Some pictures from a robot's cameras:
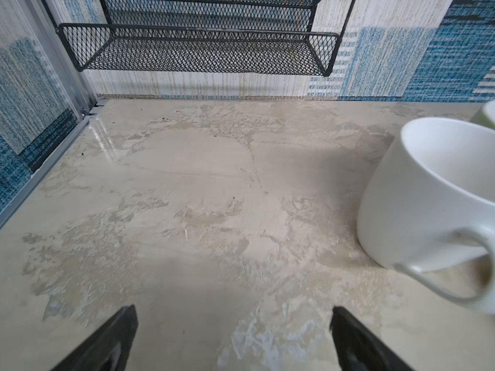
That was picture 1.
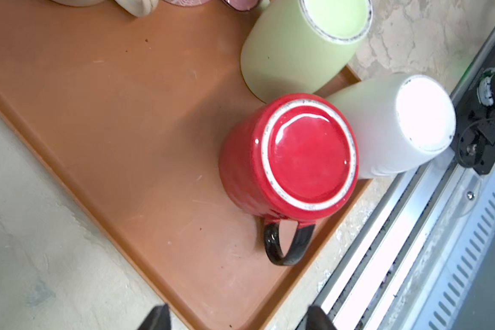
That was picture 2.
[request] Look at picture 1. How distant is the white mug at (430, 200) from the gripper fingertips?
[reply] The fingertips are 124 millimeters from the white mug at (430, 200).
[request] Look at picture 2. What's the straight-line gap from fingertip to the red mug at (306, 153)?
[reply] Close to 114 millimeters.
